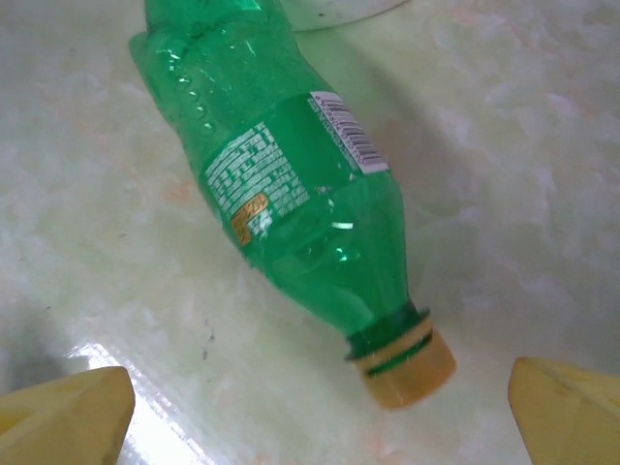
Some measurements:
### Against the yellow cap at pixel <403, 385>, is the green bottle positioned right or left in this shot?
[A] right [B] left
B

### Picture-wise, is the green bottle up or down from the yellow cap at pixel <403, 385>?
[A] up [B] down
A

